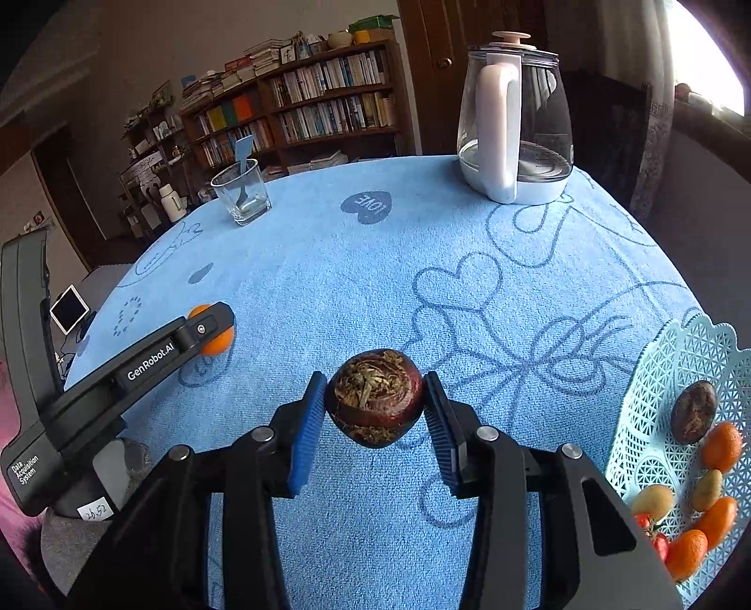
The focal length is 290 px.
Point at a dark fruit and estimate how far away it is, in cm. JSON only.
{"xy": [374, 394], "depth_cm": 10.2}
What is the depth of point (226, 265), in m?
0.295
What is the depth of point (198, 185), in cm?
184.4
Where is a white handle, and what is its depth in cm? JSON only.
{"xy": [499, 81], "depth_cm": 16.5}
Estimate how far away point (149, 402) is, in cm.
19.1
